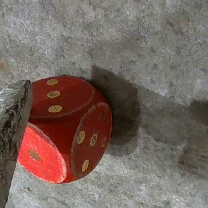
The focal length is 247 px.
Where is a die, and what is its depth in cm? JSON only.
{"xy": [64, 128], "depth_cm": 12.2}
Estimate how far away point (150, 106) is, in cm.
14.4
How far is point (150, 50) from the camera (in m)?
0.13
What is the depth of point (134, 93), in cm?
14.5
